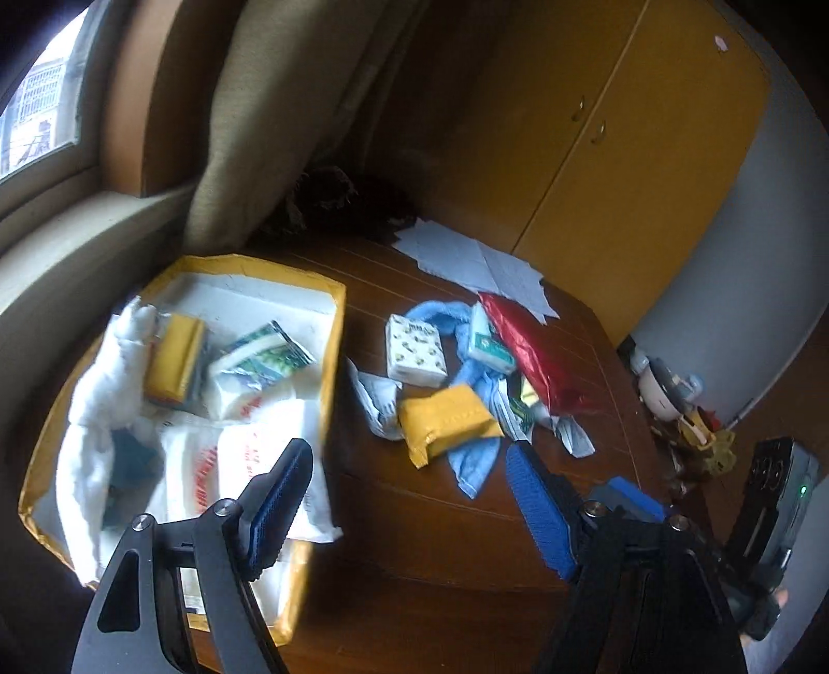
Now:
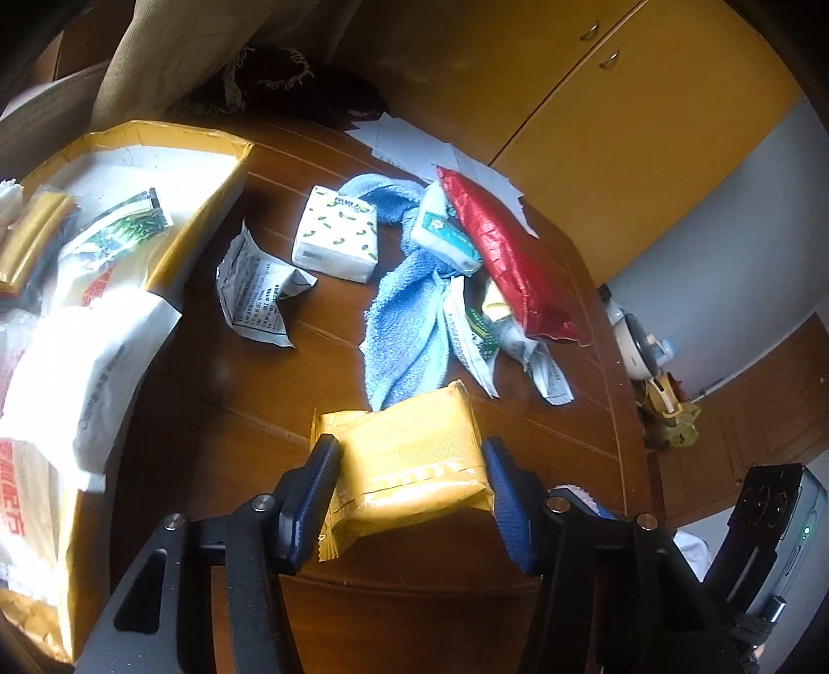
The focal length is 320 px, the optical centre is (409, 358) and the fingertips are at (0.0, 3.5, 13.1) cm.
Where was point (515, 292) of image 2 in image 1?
[541, 385]
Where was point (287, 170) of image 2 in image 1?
[360, 294]
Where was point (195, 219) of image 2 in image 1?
[333, 356]
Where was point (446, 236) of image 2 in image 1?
[492, 351]
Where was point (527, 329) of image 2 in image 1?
[551, 410]
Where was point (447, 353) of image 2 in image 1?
[500, 433]
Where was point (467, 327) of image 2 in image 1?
[511, 412]
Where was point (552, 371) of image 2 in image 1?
[575, 432]
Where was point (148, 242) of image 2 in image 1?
[297, 371]
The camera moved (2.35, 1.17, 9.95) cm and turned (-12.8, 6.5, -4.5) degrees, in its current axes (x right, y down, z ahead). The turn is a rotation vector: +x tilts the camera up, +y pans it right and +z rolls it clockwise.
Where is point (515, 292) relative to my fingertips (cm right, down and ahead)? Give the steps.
Same point in image 1: (541, 385)
Lens distortion: too large to triangulate
Estimated depth ~ 18.9 cm
Right of the camera ~ 6.6 cm
Down from the camera ~ -4.1 cm
Offset = (right, down, depth) - fingertips = (6.6, -4.1, 18.9) - (0.0, 3.5, 13.1) = (6.6, -7.6, 5.8) cm
Between the fingers? no
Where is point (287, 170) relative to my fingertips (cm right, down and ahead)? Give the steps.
Same point in image 1: (360, 294)
Lens distortion: too large to triangulate
Estimated depth ~ 24.7 cm
Right of the camera ~ -11.4 cm
Down from the camera ~ -17.6 cm
Offset = (right, down, depth) - fingertips = (-11.4, -17.6, 24.7) - (0.0, 3.5, 13.1) = (-11.4, -21.1, 11.6) cm
Between the fingers? no
